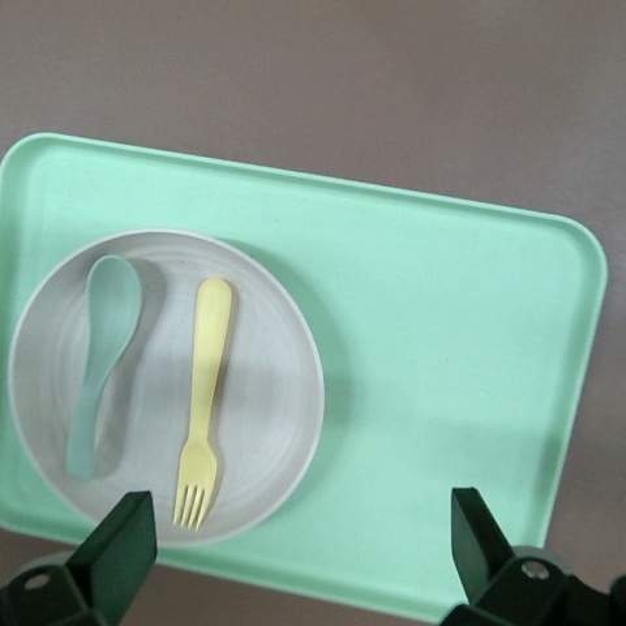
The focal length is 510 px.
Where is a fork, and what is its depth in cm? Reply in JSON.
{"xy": [206, 393], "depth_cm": 32.0}
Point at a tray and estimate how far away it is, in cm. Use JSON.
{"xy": [464, 364], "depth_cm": 31.5}
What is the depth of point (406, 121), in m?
0.305
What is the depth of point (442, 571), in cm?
32.7
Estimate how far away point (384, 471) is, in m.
0.325
